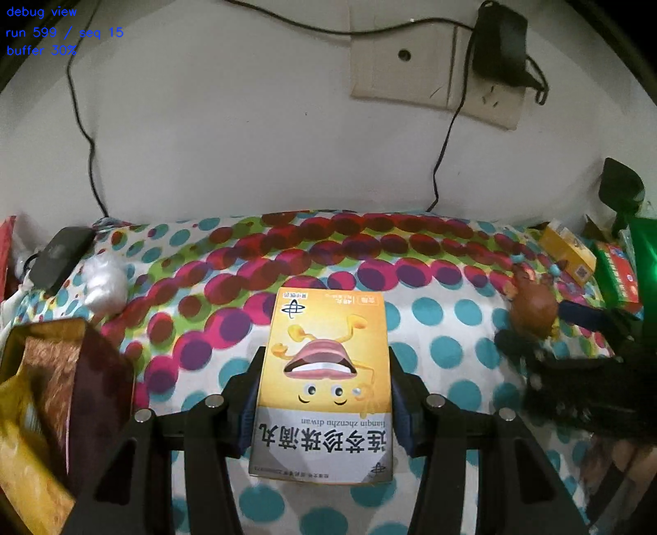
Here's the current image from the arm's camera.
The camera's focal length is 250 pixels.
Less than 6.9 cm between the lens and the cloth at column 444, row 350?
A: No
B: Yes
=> A
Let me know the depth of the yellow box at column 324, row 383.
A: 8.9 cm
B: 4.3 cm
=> A
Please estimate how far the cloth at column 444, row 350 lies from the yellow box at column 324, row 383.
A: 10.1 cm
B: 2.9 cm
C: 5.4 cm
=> A
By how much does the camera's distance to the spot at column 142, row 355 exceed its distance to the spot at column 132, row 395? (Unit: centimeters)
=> 2.3 cm
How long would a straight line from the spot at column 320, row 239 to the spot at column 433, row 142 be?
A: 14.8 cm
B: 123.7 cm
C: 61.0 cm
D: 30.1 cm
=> A
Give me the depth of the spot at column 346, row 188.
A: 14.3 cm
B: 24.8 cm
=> B
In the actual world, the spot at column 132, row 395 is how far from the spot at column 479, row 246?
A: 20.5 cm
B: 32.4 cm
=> B
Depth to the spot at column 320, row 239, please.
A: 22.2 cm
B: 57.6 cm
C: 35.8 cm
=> A
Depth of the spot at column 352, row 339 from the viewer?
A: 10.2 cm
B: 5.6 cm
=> A
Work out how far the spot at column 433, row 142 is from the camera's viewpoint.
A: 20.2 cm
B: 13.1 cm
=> A
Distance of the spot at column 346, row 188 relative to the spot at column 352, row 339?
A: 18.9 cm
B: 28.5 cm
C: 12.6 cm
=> A
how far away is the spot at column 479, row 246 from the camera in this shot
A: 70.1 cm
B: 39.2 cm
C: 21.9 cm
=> C
